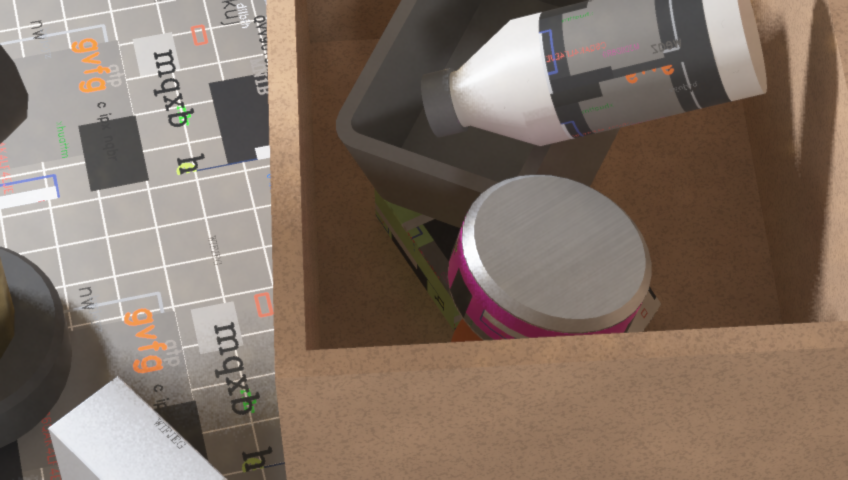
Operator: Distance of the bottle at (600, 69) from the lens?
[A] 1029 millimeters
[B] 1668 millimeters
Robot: A
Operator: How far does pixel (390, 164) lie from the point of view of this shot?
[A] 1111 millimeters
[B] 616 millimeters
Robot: A
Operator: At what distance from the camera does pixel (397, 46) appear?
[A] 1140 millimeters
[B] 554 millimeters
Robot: A
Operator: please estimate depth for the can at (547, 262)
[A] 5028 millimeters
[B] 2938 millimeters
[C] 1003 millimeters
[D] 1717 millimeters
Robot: C
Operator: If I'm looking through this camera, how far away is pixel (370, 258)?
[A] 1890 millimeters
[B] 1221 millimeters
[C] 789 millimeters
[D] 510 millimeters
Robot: B
